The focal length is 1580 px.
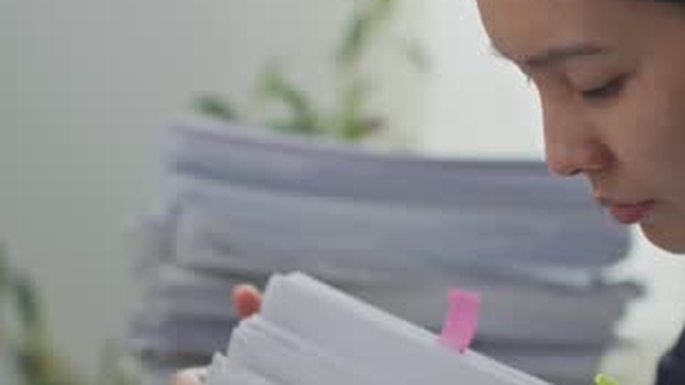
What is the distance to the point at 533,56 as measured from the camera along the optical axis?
83 centimetres

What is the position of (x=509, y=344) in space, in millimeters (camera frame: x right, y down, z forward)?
(133, 121, 1261)

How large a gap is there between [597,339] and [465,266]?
0.41 ft

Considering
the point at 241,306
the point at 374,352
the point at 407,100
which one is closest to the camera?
the point at 374,352

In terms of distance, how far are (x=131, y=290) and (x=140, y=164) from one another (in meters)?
0.19

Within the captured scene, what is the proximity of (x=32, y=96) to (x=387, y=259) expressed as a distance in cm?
120

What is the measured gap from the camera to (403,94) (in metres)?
2.27

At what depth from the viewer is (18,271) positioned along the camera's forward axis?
230 centimetres

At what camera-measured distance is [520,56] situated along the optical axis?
2.73 feet

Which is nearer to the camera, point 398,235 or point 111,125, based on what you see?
point 398,235

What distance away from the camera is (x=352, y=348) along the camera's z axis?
77 cm

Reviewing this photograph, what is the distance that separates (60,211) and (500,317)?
1.20 metres

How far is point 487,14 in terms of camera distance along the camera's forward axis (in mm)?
850

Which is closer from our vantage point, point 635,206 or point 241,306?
point 635,206

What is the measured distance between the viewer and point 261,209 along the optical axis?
4.03 ft

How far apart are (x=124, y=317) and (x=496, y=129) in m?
0.60

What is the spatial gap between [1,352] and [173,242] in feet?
3.42

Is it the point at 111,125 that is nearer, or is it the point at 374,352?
the point at 374,352

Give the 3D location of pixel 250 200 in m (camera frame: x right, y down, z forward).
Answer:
(-0.07, 0.01, 1.23)

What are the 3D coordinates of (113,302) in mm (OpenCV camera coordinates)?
(-336, 160, 2300)

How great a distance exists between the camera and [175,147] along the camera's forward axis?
123 centimetres

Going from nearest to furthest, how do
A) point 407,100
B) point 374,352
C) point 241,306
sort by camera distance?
point 374,352
point 241,306
point 407,100

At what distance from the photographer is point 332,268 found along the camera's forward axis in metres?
1.24
